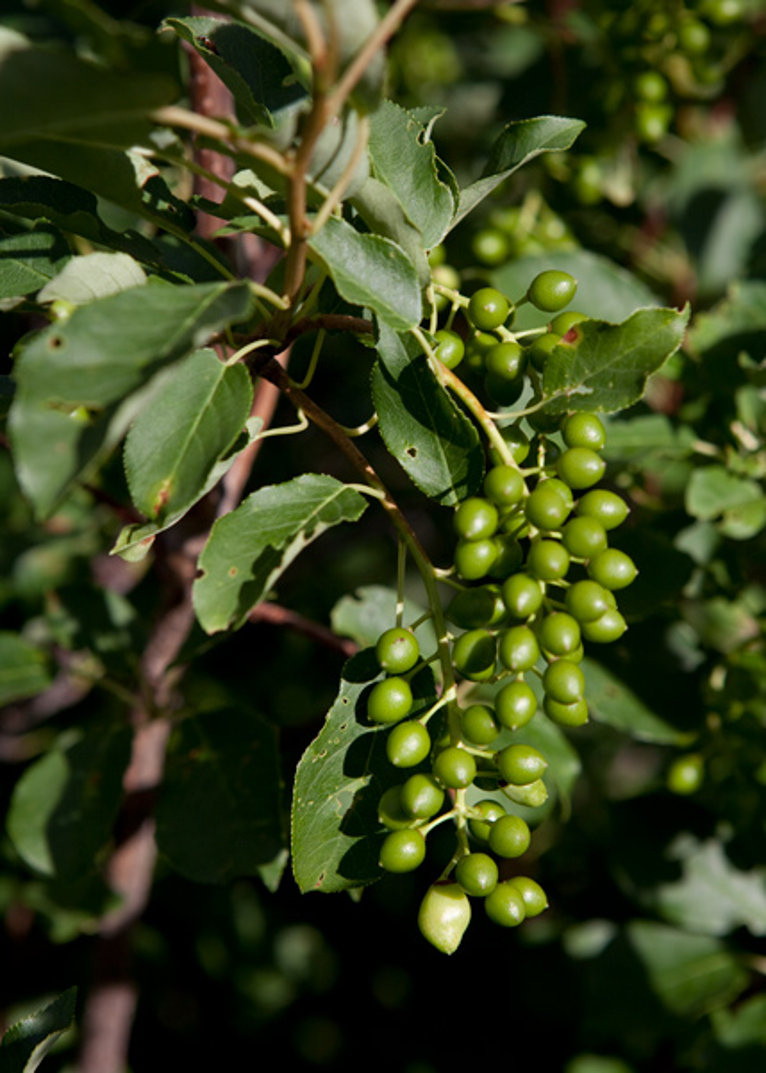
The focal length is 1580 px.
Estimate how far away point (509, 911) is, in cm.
25.6
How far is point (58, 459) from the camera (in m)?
0.228
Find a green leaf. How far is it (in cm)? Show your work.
Position in the image: (345, 786)
Endpoints: (320, 890), (374, 654)
Apparent size = √((374 - 320)² + (890 - 654)²) = 242 px
Real size ≈ 4.2 cm
Distance = focal length × real size / apparent size = 1580 × 4.2 / 242 = 27.4 cm
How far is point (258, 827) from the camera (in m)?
0.351
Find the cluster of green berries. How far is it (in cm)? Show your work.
Position in the image: (506, 652)
Endpoints: (441, 947), (570, 277)
Apparent size = √((570 - 441)² + (947 - 277)²) = 682 px
Real size ≈ 11.4 cm
Distance = focal length × real size / apparent size = 1580 × 11.4 / 682 = 26.4 cm
